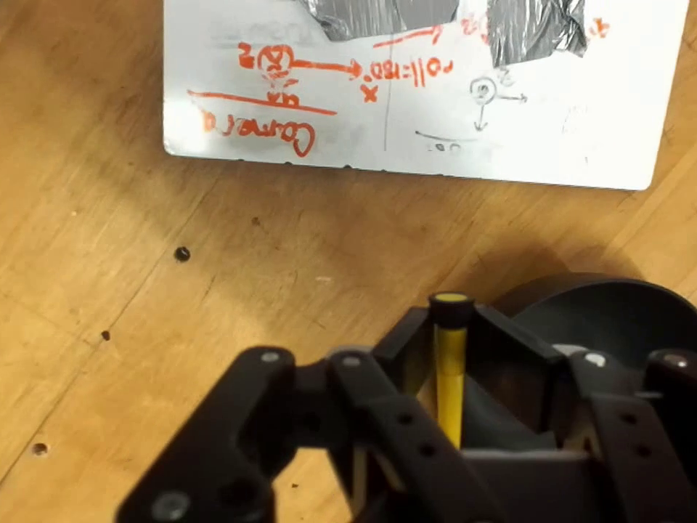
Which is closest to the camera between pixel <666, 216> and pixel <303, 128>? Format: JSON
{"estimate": "pixel <303, 128>"}
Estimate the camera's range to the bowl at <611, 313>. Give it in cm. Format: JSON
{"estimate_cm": 35.6}
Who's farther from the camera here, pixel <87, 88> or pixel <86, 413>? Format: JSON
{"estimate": "pixel <86, 413>"}
